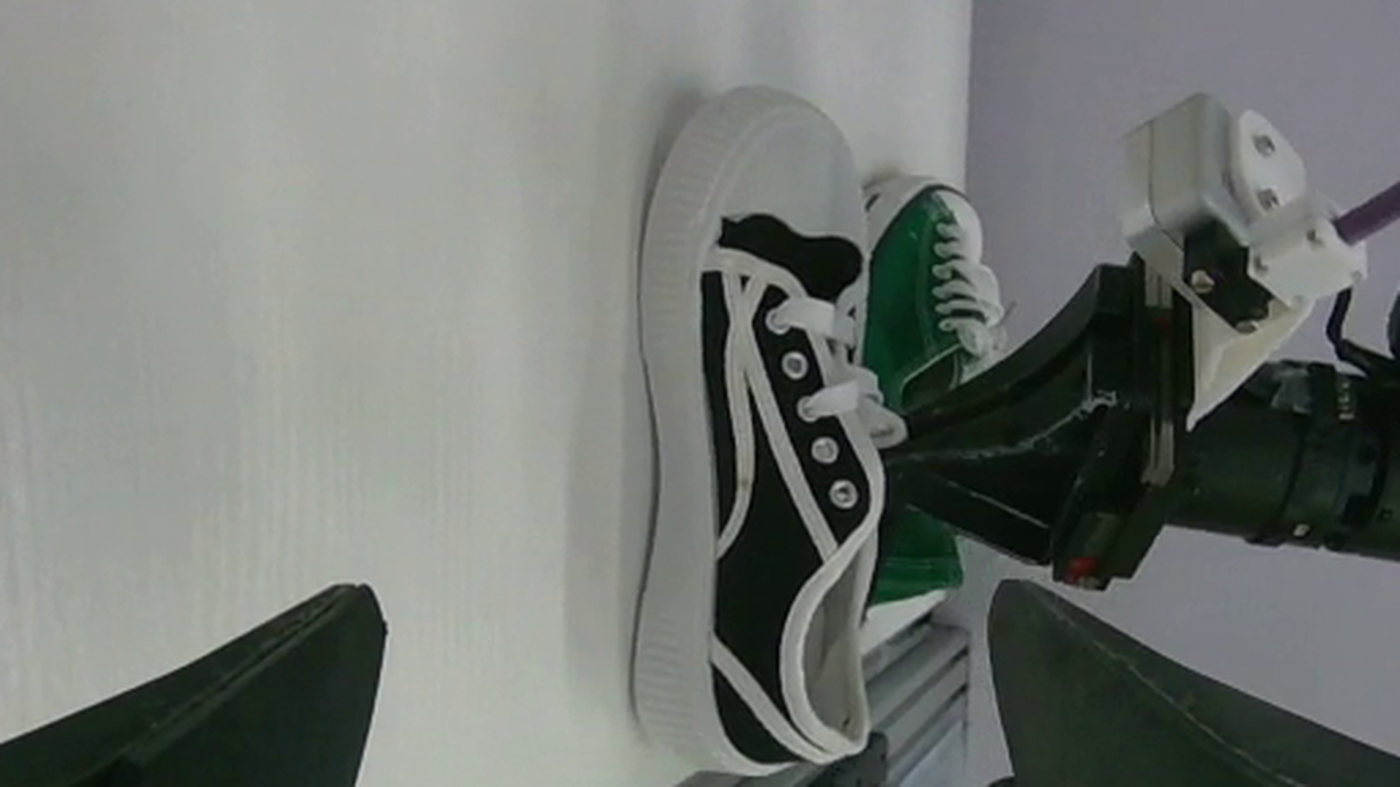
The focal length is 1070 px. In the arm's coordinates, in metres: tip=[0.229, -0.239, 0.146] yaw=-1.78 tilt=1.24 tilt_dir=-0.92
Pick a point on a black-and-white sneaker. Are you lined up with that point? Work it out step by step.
Black-and-white sneaker: pixel (753, 252)
Spot straight below the gripper: (105, 548)
Offset right in the image ≈ 0.202 m
Offset up in the image ≈ 0.077 m
Image right, in the arm's axes = (cos(yaw), sin(yaw)) = (cos(-1.78), sin(-1.78)) = (-0.208, -0.978)
Image up, in the arm's axes = (-sin(yaw), cos(yaw)) = (0.978, -0.208)
Move = offset right × image right + offset up × image up = 0.202 × (-0.208, -0.978) + 0.077 × (0.978, -0.208) = (0.033, -0.214) m
Goal = tip + move = (0.229, -0.239) + (0.033, -0.214) = (0.262, -0.453) m
Length of the move = √(0.033² + (-0.214)²) = 0.217 m
Lined up (within 0.02 m)? 0.217 ≥ 0.02, so no
